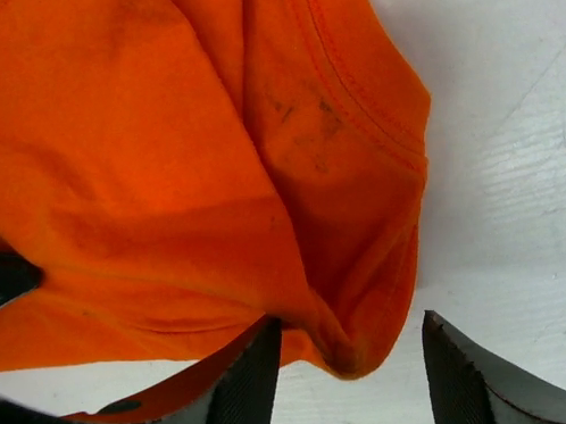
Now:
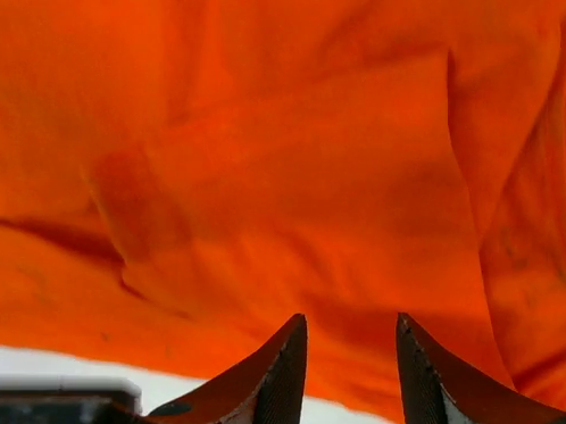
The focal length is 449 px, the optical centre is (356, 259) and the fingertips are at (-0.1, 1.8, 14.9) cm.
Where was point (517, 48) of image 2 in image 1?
out of view
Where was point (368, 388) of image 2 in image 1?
[167, 318]
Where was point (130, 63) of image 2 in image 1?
out of view
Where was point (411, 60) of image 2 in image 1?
out of view
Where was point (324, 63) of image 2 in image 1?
out of view
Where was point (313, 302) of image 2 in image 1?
[75, 225]
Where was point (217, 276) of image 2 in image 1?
out of view
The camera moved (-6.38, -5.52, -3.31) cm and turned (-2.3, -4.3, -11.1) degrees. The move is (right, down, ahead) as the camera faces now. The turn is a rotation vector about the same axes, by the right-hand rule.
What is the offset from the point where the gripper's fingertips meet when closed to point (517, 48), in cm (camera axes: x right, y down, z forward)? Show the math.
Match in image 1: out of view, so can't triangulate
Depth by eye ≈ 13.3 cm
Right of the camera = (x - centre x) * depth / focal length = (517 - 356) * 13.3 / 449 = 4.8 cm
Down from the camera = (y - centre y) * depth / focal length = (48 - 259) * 13.3 / 449 = -6.3 cm
From the fingertips = (right, down, depth) - fingertips = (4.8, -6.3, 13.3) - (-0.1, 1.8, 14.9) = (4.9, -8.1, -1.6) cm
Between the fingers? no
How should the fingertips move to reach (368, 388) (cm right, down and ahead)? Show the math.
Match in image 1: (167, 318)
Lens distortion: small
Corrected for the turn = (167, 318) rotated by (2.3, 4.3, 11.1) degrees = (200, 265)
Parallax in x = 200 - 368 = -168 px
Pixels from centre = 200 - 356 = -156 px
Depth = (focal length * move right - pixels from centre * move ahead) / parallax = (449 * (-6.38) - (-156) * (-3.31)) / (-168) = (-2864.62 - 516.36) / (-168) = -3380.98 / (-168) = 20.1 cm
Right of the camera = (x - centre x) * depth / focal length = (368 - 356) * 20.1 / 449 = 0.5 cm
Down from the camera = (y - centre y) * depth / focal length = (388 - 259) * 20.1 / 449 = 5.8 cm
From the fingertips = (right, down, depth) - fingertips = (0.5, 5.8, 20.1) - (-0.1, 1.8, 14.9) = (0.6, 4.0, 5.2) cm
Between the fingers? no
